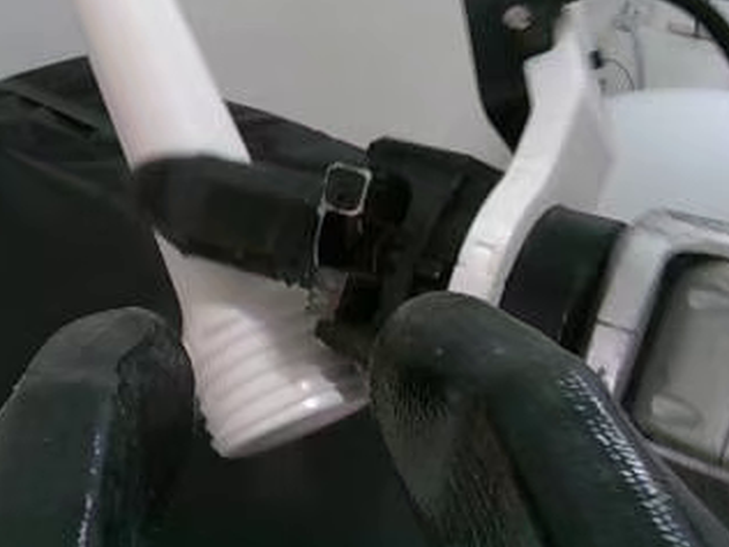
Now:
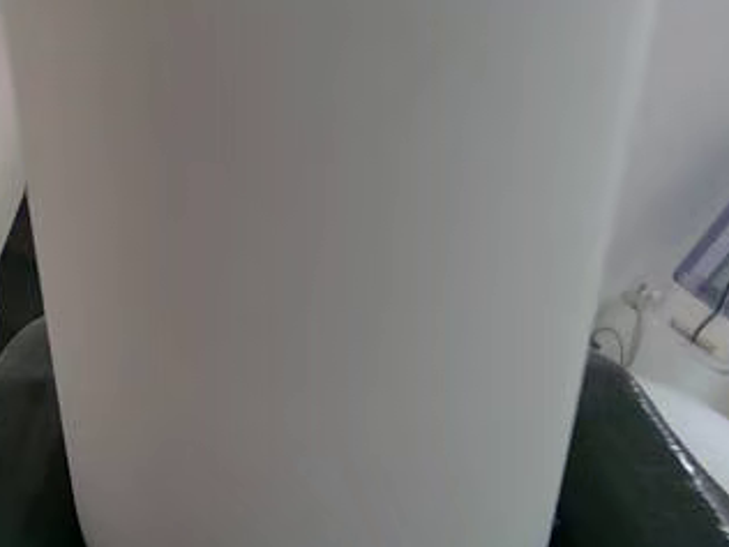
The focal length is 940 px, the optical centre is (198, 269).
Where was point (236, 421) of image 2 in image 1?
out of view
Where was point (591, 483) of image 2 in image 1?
on the gripper
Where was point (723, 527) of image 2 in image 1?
on the gripper
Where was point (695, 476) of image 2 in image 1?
on the gripper
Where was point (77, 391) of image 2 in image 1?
out of view
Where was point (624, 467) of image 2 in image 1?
on the gripper
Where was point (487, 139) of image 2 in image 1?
out of view
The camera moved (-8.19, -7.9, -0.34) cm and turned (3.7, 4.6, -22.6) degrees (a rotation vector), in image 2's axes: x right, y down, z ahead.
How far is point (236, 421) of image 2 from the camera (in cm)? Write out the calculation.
Match in image 1: out of view, so can't triangulate
Depth by eye ≈ 5.2 cm
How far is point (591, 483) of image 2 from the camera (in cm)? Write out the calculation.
Match in image 1: it moves with the camera, so can't triangulate
Depth by eye ≈ 6.2 cm
